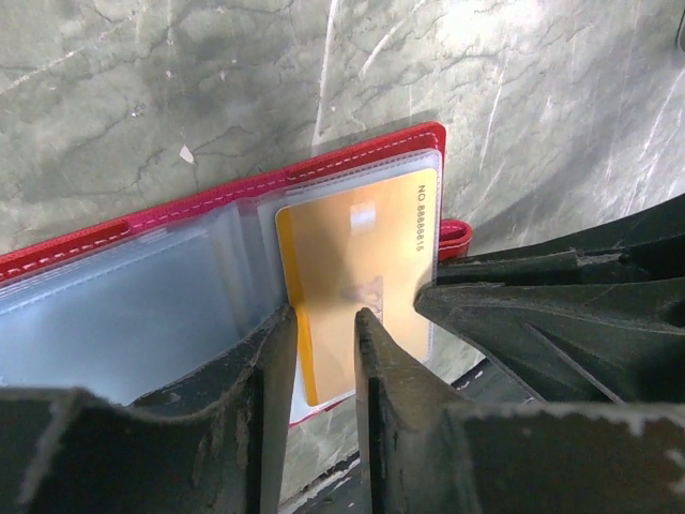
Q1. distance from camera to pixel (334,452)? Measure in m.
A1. 0.211 meters

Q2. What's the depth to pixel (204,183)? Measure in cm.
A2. 12.0 centimeters

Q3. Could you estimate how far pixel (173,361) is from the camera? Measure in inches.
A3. 5.0 inches

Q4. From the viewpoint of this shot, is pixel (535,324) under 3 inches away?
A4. no

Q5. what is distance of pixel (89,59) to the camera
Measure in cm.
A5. 9.4 centimeters

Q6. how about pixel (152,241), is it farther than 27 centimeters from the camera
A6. no

